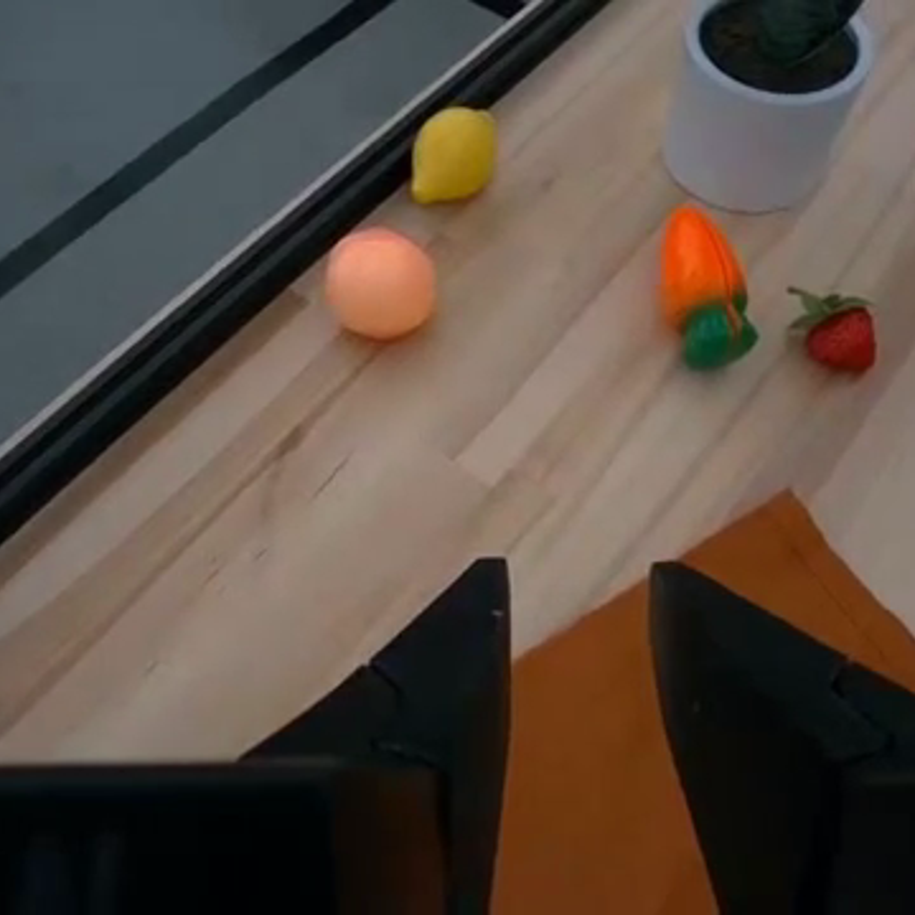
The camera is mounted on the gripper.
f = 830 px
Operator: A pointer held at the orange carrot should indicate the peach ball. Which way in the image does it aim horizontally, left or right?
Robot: left
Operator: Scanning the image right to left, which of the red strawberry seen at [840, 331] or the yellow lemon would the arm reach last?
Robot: the yellow lemon
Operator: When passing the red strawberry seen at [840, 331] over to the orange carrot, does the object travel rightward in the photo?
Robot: no
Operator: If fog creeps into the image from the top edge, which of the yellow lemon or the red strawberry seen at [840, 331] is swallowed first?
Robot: the yellow lemon
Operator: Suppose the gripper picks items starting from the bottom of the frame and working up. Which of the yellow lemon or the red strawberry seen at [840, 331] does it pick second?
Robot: the yellow lemon
